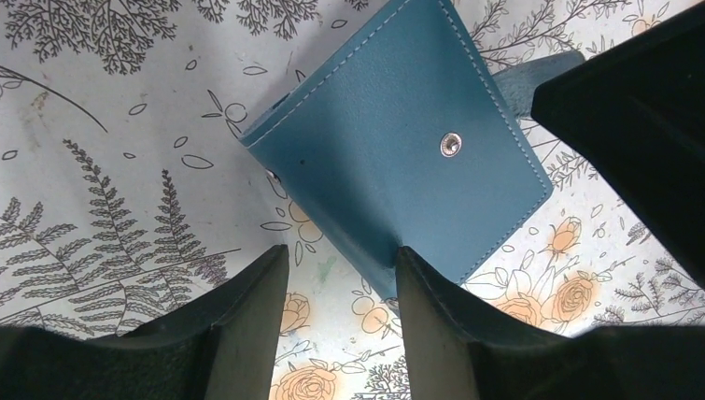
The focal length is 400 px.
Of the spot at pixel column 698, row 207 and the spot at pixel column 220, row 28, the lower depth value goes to the spot at pixel column 698, row 207.
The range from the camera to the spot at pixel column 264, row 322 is 10.6 centimeters.
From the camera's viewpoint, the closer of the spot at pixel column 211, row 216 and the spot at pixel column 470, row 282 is the spot at pixel column 211, row 216.
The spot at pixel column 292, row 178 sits 12.7 centimeters from the camera.
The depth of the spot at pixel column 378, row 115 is 13.0 centimeters.
